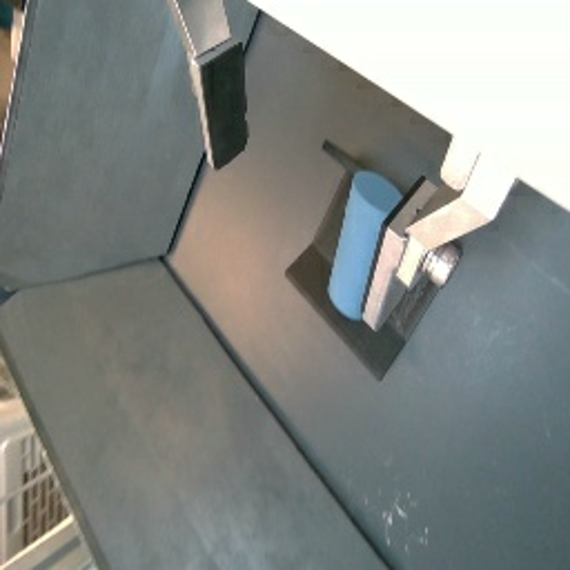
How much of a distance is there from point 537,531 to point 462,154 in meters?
0.306

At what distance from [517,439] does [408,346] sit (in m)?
0.102

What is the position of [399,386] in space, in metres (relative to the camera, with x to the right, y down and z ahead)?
(0.117, 0.073, 0.333)

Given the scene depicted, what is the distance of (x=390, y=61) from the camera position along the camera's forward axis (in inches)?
3.16

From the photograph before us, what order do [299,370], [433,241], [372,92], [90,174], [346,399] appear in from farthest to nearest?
1. [90,174]
2. [299,370]
3. [346,399]
4. [372,92]
5. [433,241]

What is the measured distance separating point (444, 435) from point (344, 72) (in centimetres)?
27.7

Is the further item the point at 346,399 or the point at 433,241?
the point at 346,399

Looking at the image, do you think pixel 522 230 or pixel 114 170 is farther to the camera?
pixel 114 170

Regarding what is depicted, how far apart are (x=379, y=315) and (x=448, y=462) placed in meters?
0.246

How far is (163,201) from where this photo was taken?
450mm

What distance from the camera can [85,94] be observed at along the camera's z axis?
39.2 cm

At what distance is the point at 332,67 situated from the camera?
1.144ft

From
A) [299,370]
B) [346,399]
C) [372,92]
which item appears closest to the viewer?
[372,92]

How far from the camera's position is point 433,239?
106 millimetres

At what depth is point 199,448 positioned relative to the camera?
0.386 meters

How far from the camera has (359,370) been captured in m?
0.353

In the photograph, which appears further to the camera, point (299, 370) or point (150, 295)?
point (150, 295)

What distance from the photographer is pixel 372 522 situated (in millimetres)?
355

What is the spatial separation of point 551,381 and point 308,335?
0.701 feet

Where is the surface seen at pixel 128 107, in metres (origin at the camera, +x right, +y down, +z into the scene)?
(-0.176, -0.155, 0.402)

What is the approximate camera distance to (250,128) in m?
0.402

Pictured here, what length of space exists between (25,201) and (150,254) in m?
0.155

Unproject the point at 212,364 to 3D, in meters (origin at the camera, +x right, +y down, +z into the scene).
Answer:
(-0.080, 0.073, 0.424)
